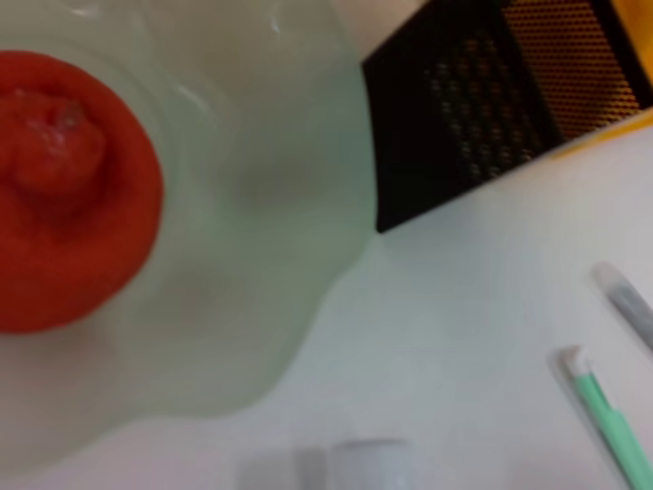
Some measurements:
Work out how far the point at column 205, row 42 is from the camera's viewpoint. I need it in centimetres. 26.7
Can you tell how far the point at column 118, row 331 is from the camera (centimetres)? 23.3
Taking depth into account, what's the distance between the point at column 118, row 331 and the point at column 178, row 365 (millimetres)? 26
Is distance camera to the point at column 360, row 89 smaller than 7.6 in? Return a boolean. False
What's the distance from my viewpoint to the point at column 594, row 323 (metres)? 0.375
